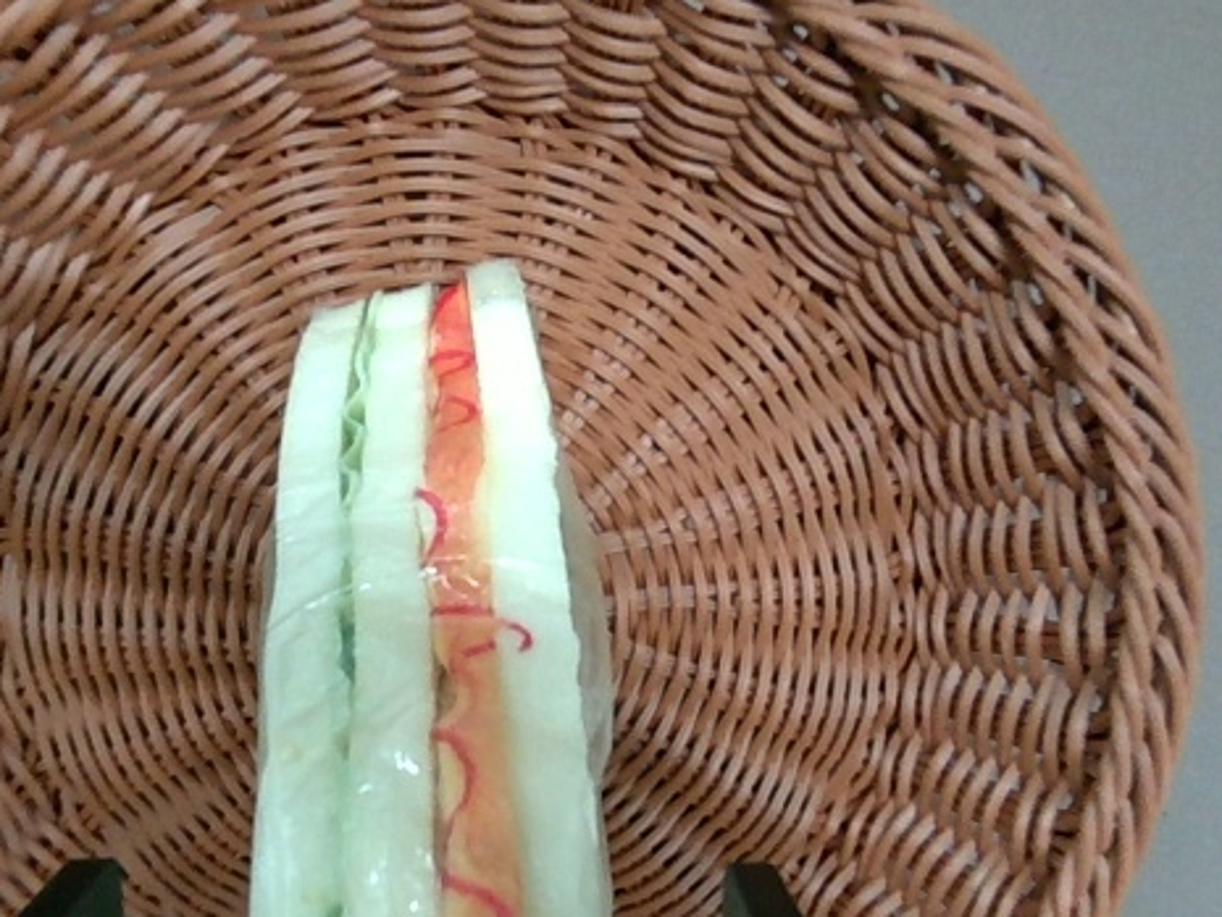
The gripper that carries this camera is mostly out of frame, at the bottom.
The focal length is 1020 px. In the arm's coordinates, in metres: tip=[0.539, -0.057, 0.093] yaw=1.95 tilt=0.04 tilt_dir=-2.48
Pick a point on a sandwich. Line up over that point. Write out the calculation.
Sandwich: pixel (424, 697)
Going straight down, the gripper lands at: (430, 878)
Offset right in the picture: about 0.000 m
Offset up in the picture: about 0.032 m
Picture right, in the arm's axes = (cos(yaw), sin(yaw)) = (cos(1.95), sin(1.95)) = (-0.370, 0.929)
Picture up, in the arm's axes = (-sin(yaw), cos(yaw)) = (-0.929, -0.370)
Move = offset right * picture right + offset up * picture up = 0.000 * (-0.370, 0.929) + 0.032 * (-0.929, -0.370) = (-0.030, -0.012) m
Target = tip + move = (0.539, -0.057) + (-0.030, -0.012) = (0.509, -0.069) m
Length of the move = sqrt((-0.030)^2 + (-0.012)^2) = 0.032 m
Lined up before the move (within 0.02 m)? 0.032 >= 0.02, so no
